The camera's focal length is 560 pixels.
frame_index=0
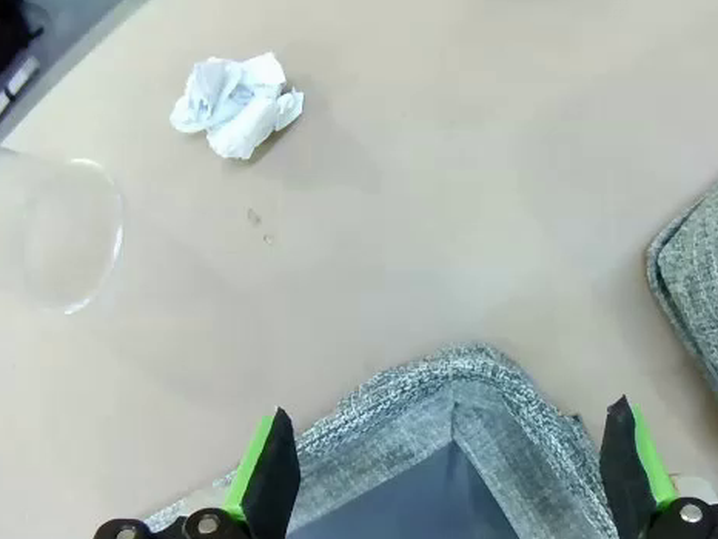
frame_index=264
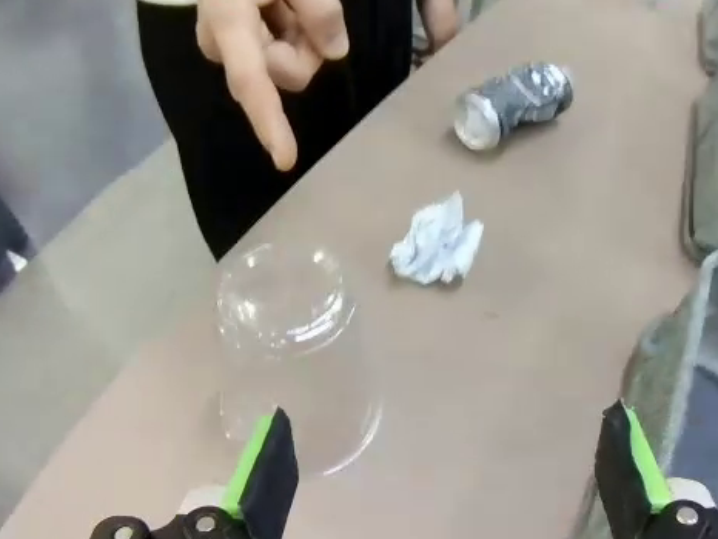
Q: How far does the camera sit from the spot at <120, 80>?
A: 2.116 metres
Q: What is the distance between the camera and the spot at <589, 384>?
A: 0.315 metres
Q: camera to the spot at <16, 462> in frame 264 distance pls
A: 1.138 metres
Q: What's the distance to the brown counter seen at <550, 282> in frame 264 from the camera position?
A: 0.364 metres
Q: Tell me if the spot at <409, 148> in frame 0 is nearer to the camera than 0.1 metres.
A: no
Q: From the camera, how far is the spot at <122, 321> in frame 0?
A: 0.283 metres
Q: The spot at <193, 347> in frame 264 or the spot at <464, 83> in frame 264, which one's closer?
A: the spot at <193, 347> in frame 264
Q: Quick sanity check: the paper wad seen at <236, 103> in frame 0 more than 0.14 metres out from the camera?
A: yes
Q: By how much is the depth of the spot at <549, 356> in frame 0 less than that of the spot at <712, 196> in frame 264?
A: 0.133 metres
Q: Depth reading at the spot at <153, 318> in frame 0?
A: 0.278 metres
